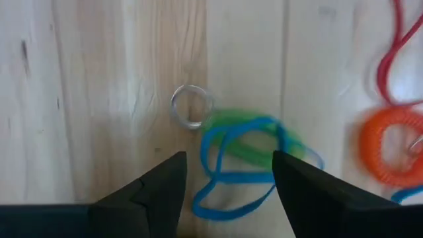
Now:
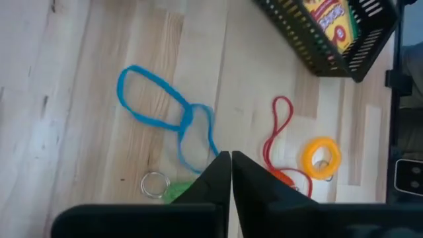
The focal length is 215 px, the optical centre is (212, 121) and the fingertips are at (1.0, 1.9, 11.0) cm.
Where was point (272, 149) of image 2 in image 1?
[393, 73]
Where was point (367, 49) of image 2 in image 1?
out of view
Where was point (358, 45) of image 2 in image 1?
out of view
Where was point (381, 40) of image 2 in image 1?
out of view
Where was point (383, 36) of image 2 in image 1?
out of view
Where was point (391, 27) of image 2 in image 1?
out of view
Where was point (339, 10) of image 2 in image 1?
out of view
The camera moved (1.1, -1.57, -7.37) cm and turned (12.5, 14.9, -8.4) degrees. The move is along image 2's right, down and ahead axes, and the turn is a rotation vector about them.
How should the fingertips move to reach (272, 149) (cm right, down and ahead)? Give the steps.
In image 1: (393, 73)
Lens distortion: small
Corrected for the turn = (393, 73) rotated by (-12.5, -14.9, 8.4) degrees = (313, 143)
Disparity in x = 313 - 272 = 41 px
Pixels from centre = 313 - 212 = 101 px
Depth = (focal length * move right - pixels from centre * move ahead) / disparity = (215 * 1.1 - 101 * (-7.37)) / 41 = (236.5 - (-744.37)) / 41 = 980.87 / 41 = 23.9 cm
Right of the camera = (x - centre x) * depth / focal length = (272 - 212) * 23.9 / 215 = 6.7 cm
Down from the camera = (y - centre y) * depth / focal length = (149 - 121) * 23.9 / 215 = 3.1 cm
From the fingertips = (right, down, depth) - fingertips = (6.7, 3.1, 23.9) - (1.0, 1.9, 11.0) = (5.7, 1.2, 12.9) cm
Between the fingers? no
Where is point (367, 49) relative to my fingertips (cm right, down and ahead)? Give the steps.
In image 1: out of view, so can't triangulate
Depth: about 23.3 cm
Right of the camera: about 17.0 cm
Down from the camera: about -7.9 cm
From the fingertips = (right, down, depth) - fingertips = (17.0, -7.9, 23.3) - (1.0, 1.9, 11.0) = (16.0, -9.8, 12.3) cm
Between the fingers? no
